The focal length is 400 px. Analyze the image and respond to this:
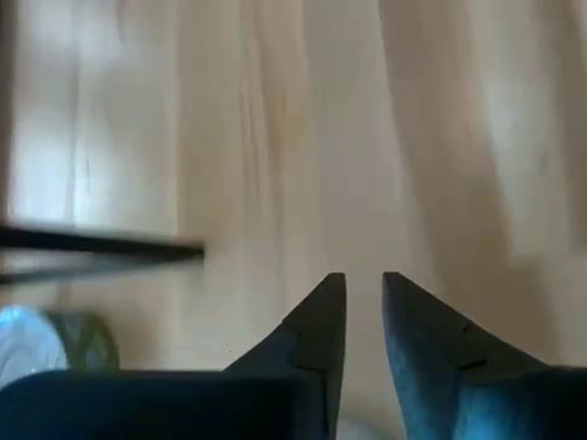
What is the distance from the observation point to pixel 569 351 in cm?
15.0

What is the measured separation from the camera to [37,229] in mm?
298

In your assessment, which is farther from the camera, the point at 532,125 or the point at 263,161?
the point at 263,161

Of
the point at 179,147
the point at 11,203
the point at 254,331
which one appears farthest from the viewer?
the point at 11,203

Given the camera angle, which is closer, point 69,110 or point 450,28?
point 450,28

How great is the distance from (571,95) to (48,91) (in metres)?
0.344

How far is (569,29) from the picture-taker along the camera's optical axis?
0.165 meters

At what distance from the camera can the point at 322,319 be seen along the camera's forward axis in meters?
0.075

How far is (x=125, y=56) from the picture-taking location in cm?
28.5

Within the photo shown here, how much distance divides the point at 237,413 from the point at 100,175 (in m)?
0.276

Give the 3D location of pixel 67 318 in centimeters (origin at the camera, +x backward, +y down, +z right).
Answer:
(-24.3, 5.8, -13.1)

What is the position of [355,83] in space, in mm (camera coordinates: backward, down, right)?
(-208, -72, 33)

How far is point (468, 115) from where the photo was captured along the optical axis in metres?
0.180

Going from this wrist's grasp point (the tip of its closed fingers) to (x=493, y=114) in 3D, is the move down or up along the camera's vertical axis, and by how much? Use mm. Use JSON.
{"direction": "up", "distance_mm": 69}

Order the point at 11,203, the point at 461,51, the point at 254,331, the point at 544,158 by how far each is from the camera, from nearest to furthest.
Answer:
the point at 544,158
the point at 461,51
the point at 254,331
the point at 11,203

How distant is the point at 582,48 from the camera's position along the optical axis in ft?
0.532

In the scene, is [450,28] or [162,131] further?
[162,131]

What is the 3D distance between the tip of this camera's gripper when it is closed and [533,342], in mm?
98

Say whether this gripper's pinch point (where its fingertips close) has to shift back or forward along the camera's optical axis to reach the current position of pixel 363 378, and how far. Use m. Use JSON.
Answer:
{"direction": "forward", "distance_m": 0.076}

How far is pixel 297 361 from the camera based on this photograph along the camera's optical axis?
6.0cm

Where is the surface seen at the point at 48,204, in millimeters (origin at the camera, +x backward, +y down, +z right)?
(-297, -11, -173)

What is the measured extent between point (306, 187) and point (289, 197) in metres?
0.011

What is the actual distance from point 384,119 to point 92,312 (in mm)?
216

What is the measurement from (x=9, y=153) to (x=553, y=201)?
37.0 cm

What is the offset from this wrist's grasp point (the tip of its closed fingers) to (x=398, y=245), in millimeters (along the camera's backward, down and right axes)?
(-78, -8, 30)

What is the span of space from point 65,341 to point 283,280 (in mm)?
126

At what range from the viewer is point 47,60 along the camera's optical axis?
12.66 inches
